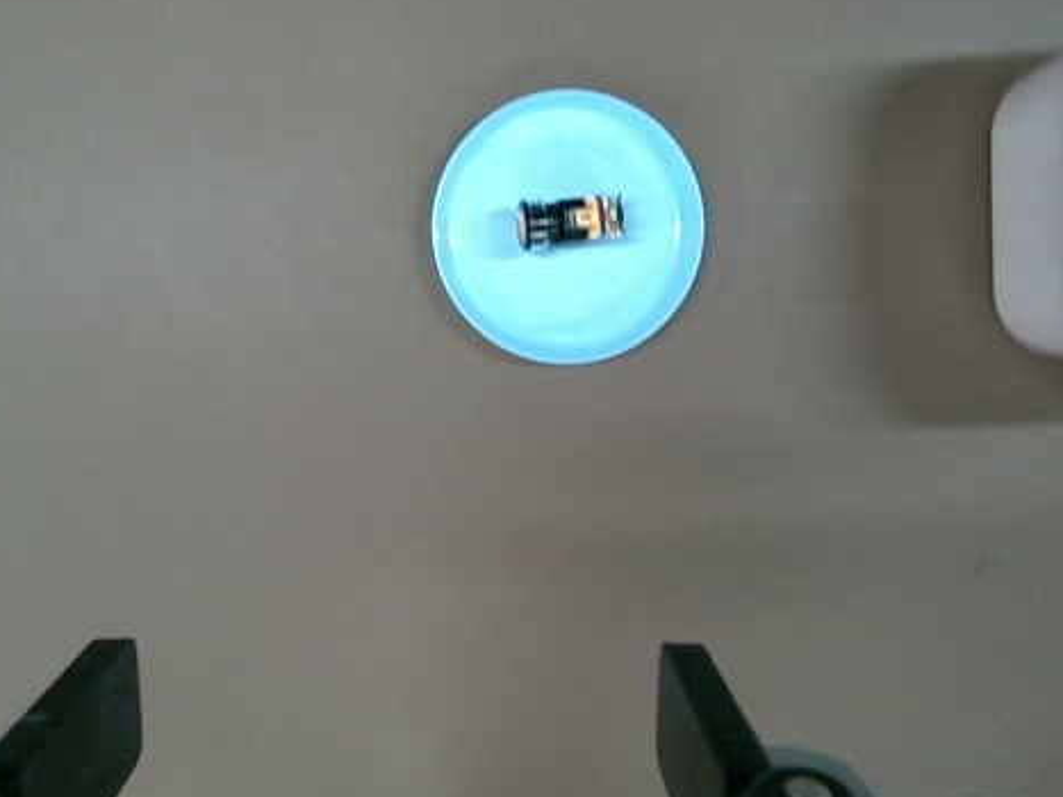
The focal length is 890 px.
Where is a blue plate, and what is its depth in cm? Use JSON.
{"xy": [565, 303], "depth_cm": 61.7}
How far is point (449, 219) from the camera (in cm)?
61.2
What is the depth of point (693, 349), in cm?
62.4
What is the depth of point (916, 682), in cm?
63.5
